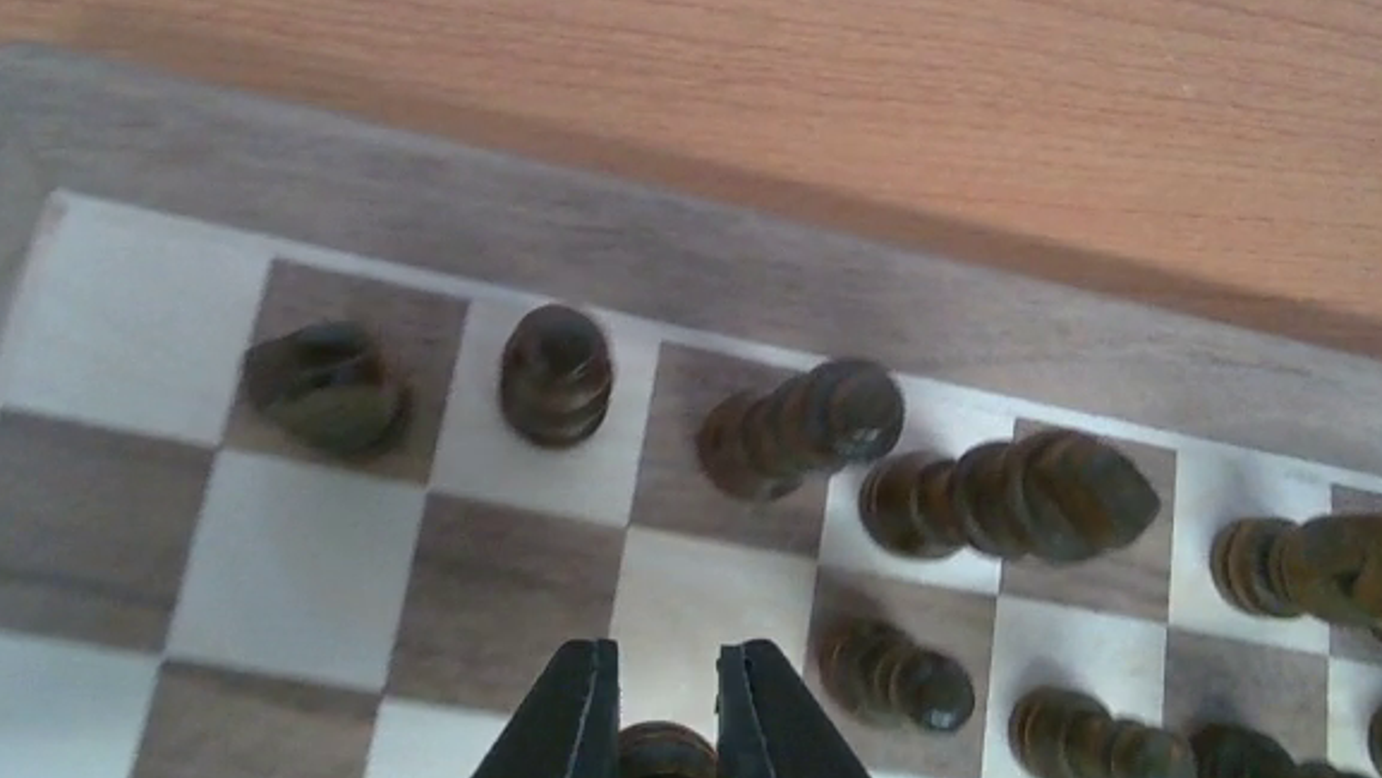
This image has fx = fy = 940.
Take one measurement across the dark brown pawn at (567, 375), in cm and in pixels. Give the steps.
Actual span ≈ 1.4 cm
Opposite edges: (501, 375), (611, 375)
Span in pixels = 611 - 501 = 110 px
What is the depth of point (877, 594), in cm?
14.8
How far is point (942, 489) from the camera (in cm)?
13.1
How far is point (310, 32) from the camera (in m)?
0.176
